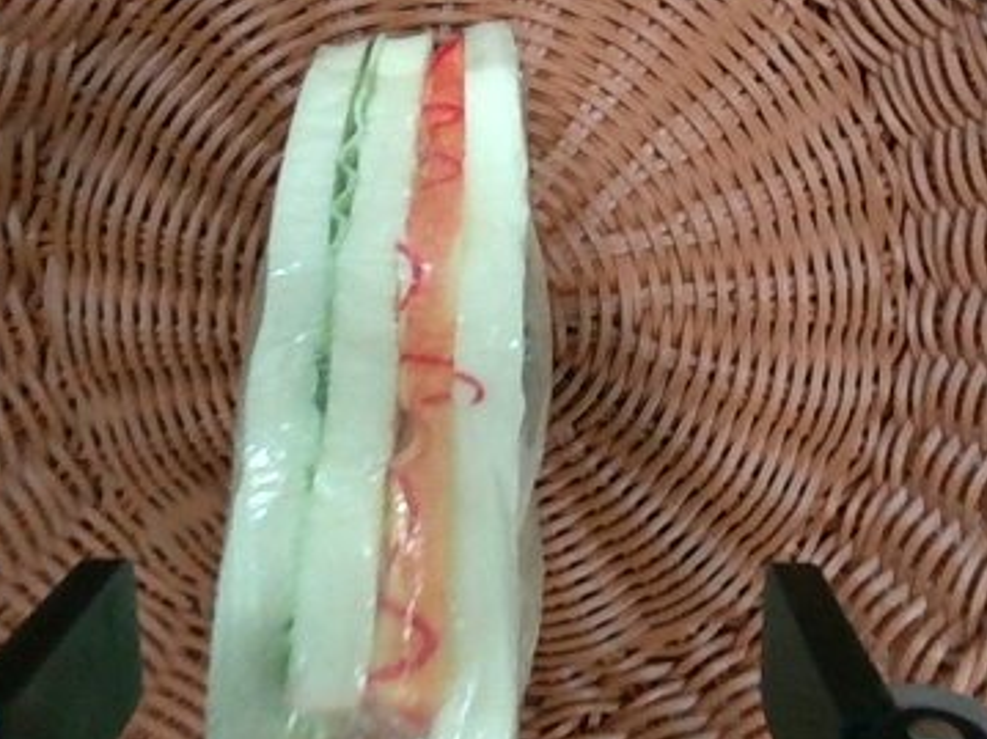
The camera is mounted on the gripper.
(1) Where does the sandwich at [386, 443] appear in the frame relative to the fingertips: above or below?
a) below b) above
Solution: b
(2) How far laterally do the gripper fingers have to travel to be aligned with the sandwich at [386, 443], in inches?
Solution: left by 0.5 in
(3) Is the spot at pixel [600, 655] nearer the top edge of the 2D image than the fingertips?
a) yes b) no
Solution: b
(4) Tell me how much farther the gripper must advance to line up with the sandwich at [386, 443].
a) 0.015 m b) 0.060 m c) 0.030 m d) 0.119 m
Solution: a
